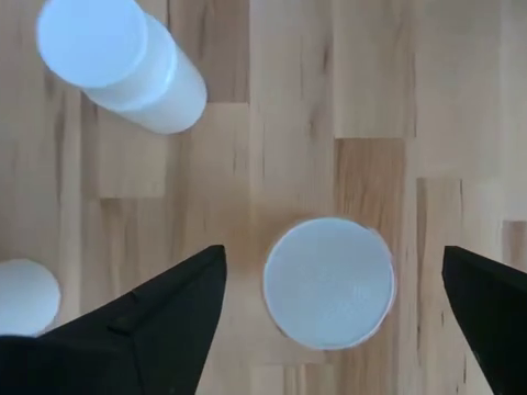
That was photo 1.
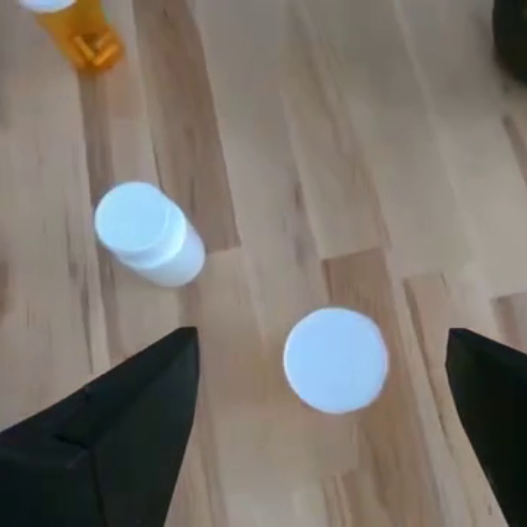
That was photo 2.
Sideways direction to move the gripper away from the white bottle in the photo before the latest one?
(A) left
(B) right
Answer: B
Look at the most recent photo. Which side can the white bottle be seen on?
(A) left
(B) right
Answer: A
